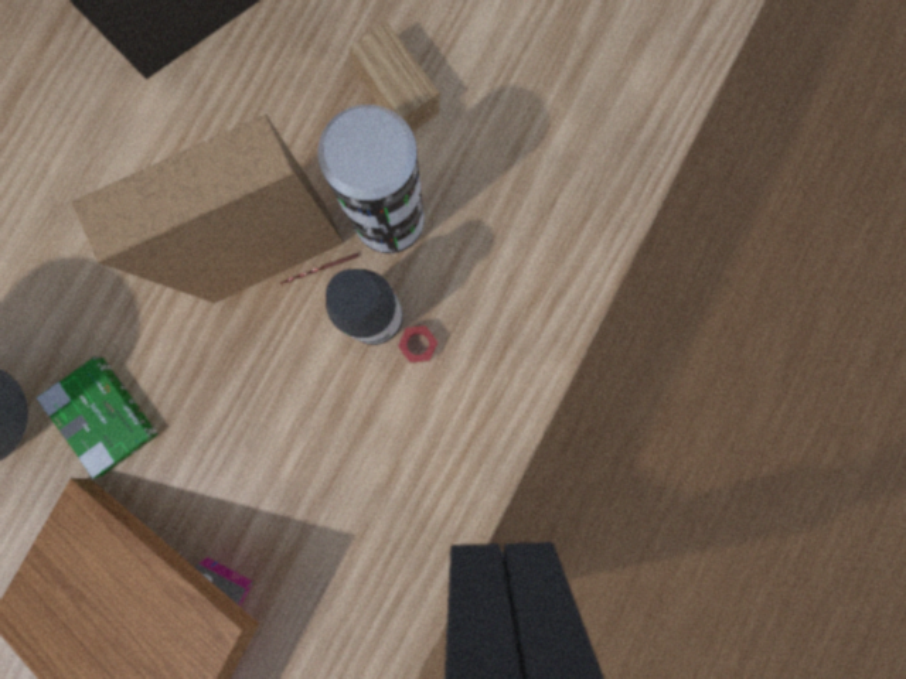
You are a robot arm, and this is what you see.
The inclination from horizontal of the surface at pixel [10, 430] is 85 deg.
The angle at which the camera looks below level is 85 deg.
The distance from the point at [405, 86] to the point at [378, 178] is 0.15 m.
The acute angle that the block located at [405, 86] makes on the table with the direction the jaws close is 56 deg.
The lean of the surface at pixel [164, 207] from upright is 90 deg.
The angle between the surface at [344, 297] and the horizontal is 0 deg.
